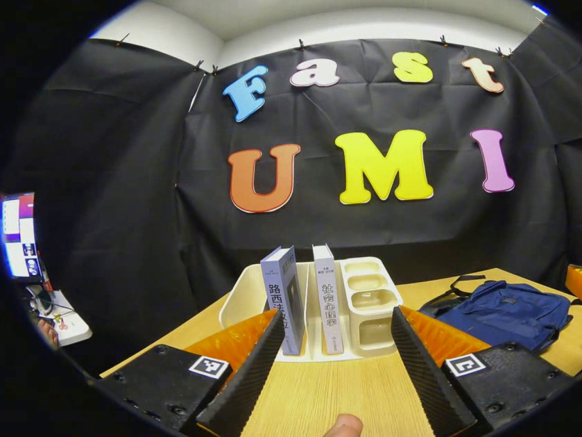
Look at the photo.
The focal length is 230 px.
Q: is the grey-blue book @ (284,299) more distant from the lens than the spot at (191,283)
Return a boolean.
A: False
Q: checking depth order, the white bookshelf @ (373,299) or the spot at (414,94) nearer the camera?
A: The white bookshelf @ (373,299)
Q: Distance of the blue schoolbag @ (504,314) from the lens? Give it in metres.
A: Approximately 0.236 m
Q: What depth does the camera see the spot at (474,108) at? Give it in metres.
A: Approximately 0.542 m
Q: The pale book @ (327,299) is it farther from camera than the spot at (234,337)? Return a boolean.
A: True
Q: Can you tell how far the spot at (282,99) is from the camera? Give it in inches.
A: Approximately 32.1 in
